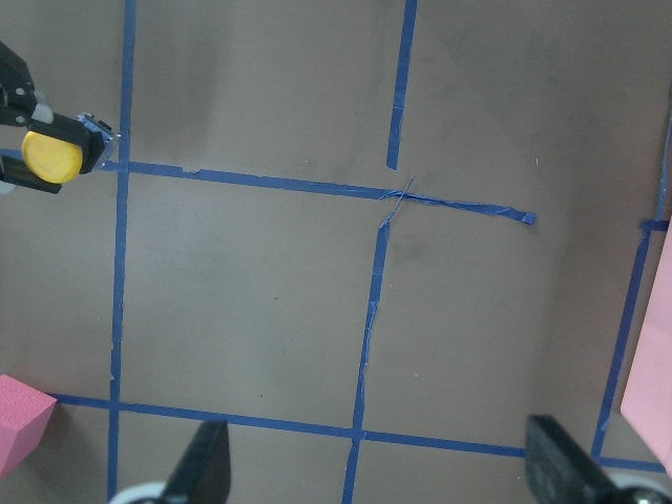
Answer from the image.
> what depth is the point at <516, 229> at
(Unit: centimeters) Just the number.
43.9
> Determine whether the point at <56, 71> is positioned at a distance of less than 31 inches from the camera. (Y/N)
Y
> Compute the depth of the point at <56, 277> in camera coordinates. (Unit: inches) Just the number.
18.2
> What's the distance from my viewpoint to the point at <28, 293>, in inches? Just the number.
18.3
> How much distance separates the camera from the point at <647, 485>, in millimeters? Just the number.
477
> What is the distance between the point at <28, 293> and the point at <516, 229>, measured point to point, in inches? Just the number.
18.2
